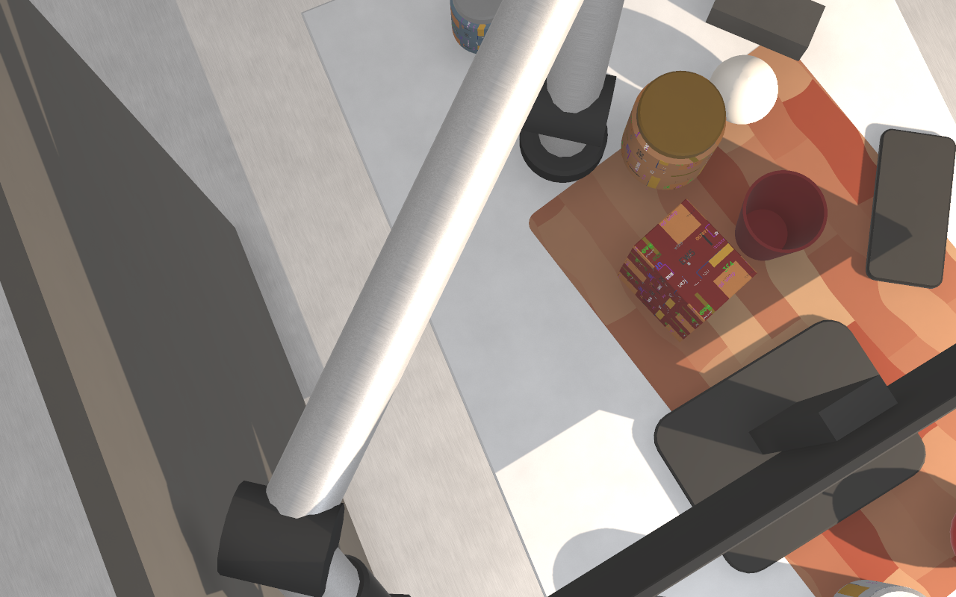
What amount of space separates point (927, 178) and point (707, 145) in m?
0.262

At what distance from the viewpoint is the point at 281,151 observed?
6.768 feet

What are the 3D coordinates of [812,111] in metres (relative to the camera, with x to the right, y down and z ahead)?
(0.333, -0.186, 1.327)

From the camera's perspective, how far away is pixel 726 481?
1262 millimetres

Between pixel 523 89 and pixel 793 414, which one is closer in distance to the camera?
pixel 523 89

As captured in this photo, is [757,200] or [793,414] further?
[757,200]

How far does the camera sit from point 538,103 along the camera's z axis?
1.169m

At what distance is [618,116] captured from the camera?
132.8cm

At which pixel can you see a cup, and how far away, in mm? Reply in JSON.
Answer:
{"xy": [780, 216], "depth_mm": 1305}

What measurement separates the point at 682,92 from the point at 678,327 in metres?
0.218

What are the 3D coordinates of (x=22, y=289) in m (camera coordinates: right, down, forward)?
(-0.266, -0.005, 0.780)

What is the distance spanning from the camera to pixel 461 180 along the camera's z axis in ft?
2.892

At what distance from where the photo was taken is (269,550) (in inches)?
34.44

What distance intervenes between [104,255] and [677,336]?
1.809 feet

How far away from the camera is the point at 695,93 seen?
120.2cm

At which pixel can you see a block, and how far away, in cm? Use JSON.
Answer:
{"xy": [770, 22], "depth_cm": 129.9}

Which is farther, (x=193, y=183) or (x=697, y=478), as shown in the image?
(x=193, y=183)

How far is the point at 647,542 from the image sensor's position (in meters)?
1.118

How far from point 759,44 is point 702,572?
1.719ft
